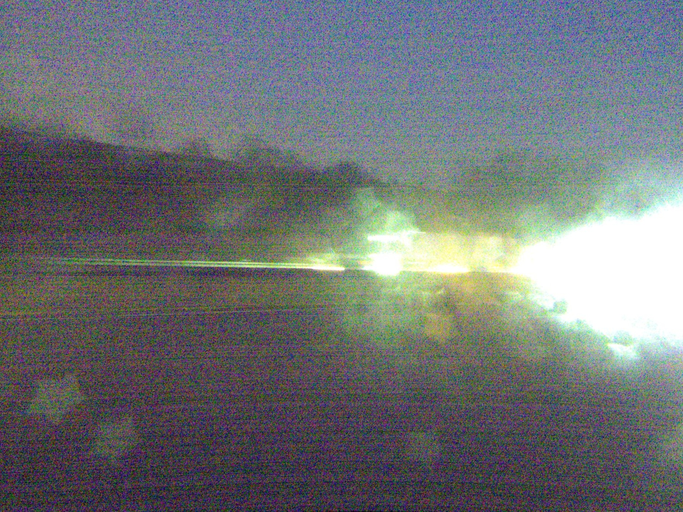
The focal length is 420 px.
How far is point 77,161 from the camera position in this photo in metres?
34.6

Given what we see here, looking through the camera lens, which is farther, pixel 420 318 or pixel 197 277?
pixel 197 277

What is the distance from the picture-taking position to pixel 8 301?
11.0 m

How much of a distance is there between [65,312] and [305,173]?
42585 millimetres

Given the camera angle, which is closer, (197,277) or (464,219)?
(197,277)

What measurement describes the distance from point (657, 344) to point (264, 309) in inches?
367

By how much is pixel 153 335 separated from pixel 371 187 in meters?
50.3

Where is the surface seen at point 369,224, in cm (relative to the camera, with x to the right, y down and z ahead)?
(319, -345, 4787)

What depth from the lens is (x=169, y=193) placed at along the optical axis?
133 ft

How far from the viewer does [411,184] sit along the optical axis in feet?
195

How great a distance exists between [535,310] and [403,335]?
6.31 metres

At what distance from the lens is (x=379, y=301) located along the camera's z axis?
51.5 ft

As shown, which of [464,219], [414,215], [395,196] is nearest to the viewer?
[414,215]

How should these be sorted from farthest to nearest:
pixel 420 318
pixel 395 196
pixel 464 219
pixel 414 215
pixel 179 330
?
pixel 464 219
pixel 395 196
pixel 414 215
pixel 420 318
pixel 179 330

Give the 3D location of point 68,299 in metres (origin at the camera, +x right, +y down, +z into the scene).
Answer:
(-7.18, 1.11, 11.54)

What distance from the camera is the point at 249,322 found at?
380 inches

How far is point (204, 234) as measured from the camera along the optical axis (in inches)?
1566

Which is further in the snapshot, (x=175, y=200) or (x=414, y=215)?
(x=414, y=215)

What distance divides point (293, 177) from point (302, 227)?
9802mm

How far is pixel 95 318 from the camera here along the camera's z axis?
9910mm

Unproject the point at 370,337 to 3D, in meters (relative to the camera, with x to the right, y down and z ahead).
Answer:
(0.56, 1.51, 8.08)

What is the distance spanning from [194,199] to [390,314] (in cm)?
3349

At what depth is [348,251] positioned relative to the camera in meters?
42.3
